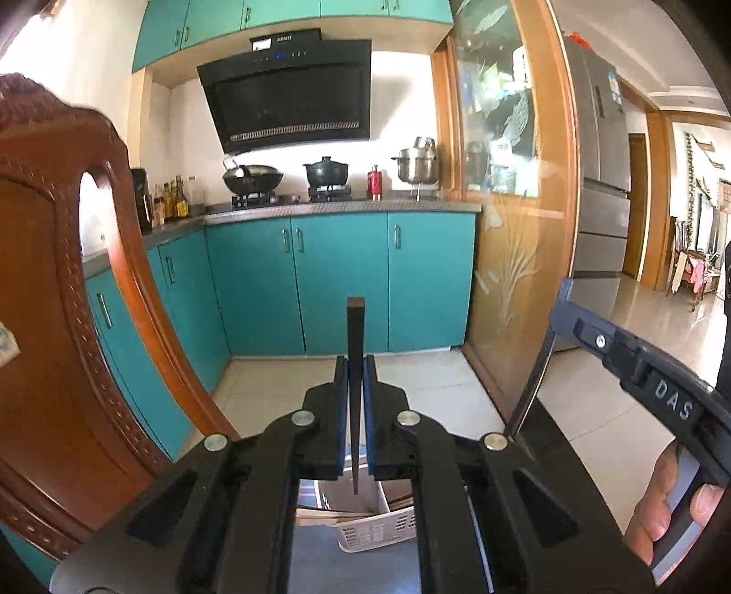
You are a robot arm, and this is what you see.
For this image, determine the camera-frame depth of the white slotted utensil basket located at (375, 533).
about 0.25 m
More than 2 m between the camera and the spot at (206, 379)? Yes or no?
no
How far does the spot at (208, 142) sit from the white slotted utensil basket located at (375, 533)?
about 1.94 m
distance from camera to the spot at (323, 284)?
about 1.27 m
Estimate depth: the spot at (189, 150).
about 1.41 m
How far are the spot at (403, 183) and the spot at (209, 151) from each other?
about 1.22 m
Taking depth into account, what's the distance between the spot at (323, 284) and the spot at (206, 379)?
about 0.70 m
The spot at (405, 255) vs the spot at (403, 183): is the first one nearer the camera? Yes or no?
yes
